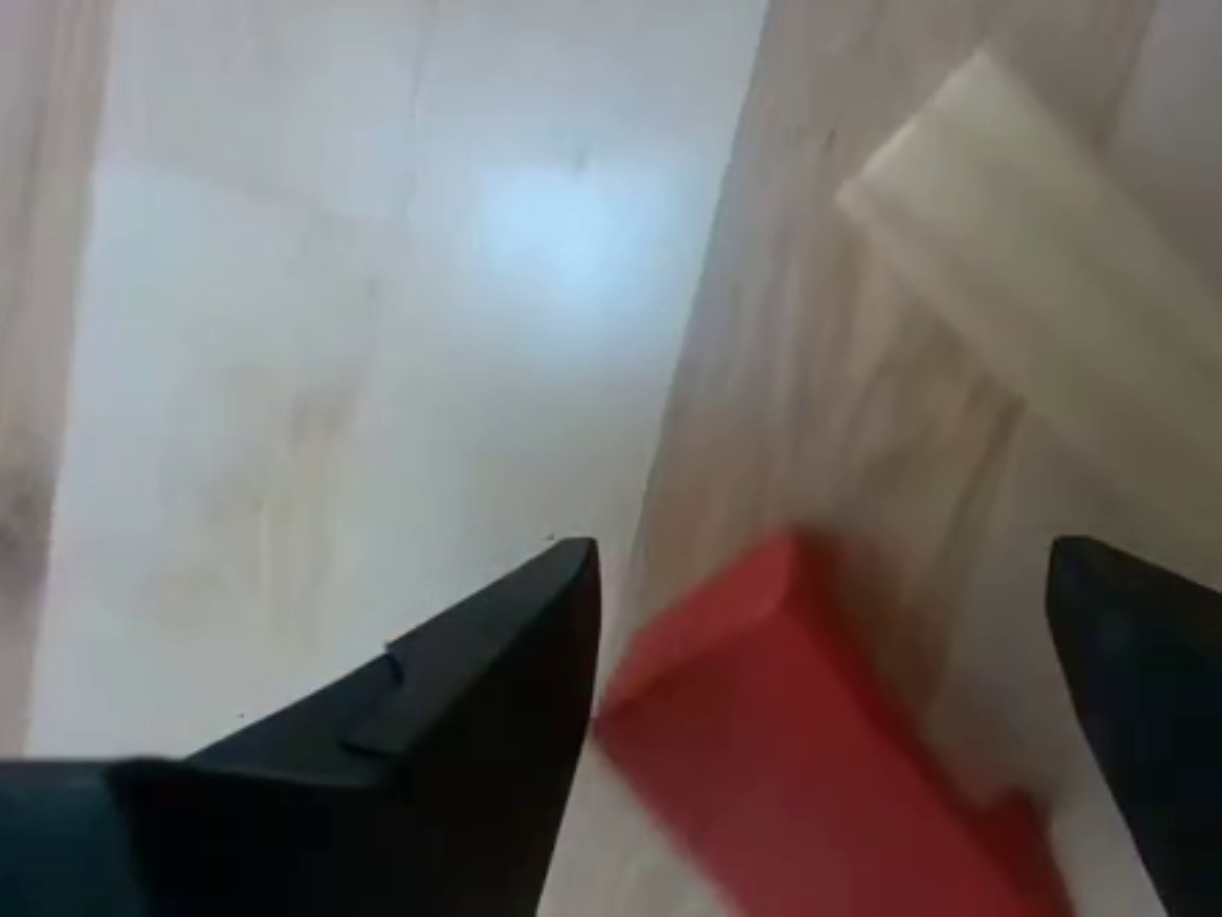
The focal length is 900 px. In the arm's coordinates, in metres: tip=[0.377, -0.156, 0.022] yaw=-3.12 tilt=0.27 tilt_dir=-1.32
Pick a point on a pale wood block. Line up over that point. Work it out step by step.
Pale wood block: pixel (1120, 336)
Going straight down, the gripper lands at: (822, 585)
Gap right in the image ≈ 0.035 m
Gap up in the image ≈ 0.029 m
Image right, in the arm's axes = (cos(yaw), sin(yaw)) = (cos(-3.12), sin(-3.12)) = (-1.000, -0.022)
Image up, in the arm's axes = (-sin(yaw), cos(yaw)) = (0.022, -1.000)
Move = gap right * image right + gap up * image up = 0.035 * (-1.000, -0.022) + 0.029 * (0.022, -1.000) = (-0.034, -0.030) m
New position = tip + move = (0.377, -0.156) + (-0.034, -0.030) = (0.343, -0.186) m
Length of the move = sqrt((-0.034)^2 + (-0.030)^2) = 0.045 m
Lined up before moving (within 0.02 m)? 0.045 >= 0.02, so no
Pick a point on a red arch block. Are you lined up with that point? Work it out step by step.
Red arch block: pixel (760, 735)
Going straight down, the gripper lands at: (822, 585)
Gap right in the image ≈ -0.006 m
Gap up in the image ≈ -0.014 m
Image right, in the arm's axes = (cos(yaw), sin(yaw)) = (cos(-3.12), sin(-3.12)) = (-1.000, -0.022)
Image up, in the arm's axes = (-sin(yaw), cos(yaw)) = (0.022, -1.000)
Move = gap right * image right + gap up * image up = -0.006 * (-1.000, -0.022) + (-0.014) * (0.022, -1.000) = (0.006, 0.014) m
New position = tip + move = (0.377, -0.156) + (0.006, 0.014) = (0.383, -0.142) m
Length of the move = sqrt(0.006^2 + 0.014^2) = 0.015 m
Lined up (within 0.02 m)? 0.015 < 0.02, so yes
